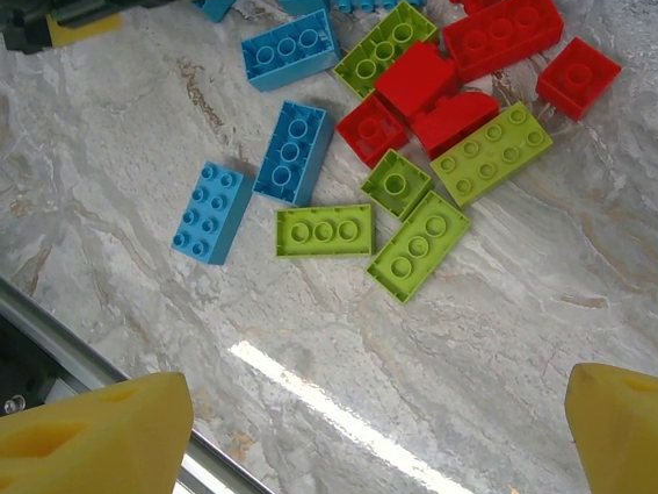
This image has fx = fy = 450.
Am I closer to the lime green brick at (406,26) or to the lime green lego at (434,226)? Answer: The lime green lego.
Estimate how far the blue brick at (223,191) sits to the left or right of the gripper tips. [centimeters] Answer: Left: 10.0 cm.
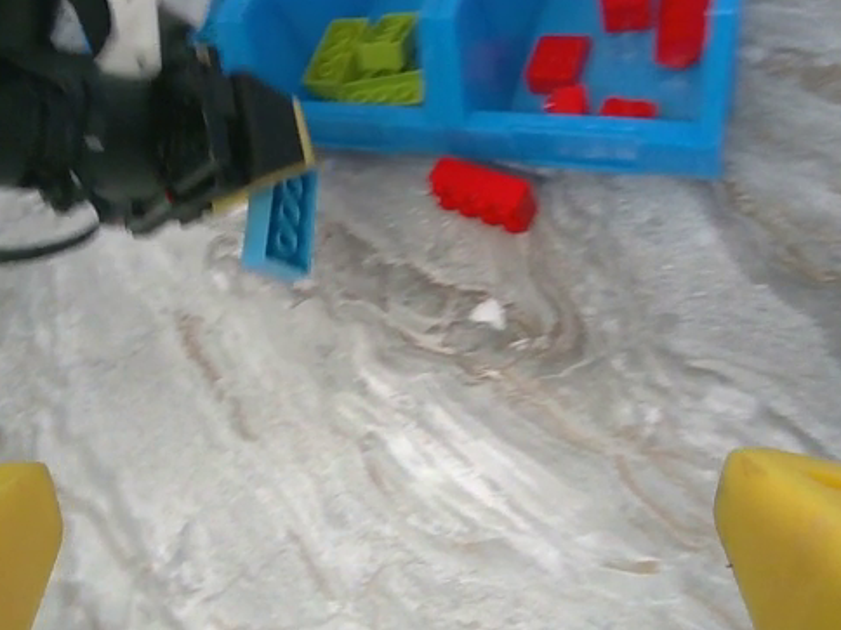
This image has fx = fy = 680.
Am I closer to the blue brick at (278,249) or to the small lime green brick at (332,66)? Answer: The blue brick.
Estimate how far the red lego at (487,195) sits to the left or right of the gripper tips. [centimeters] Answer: Right: 6.4 cm.
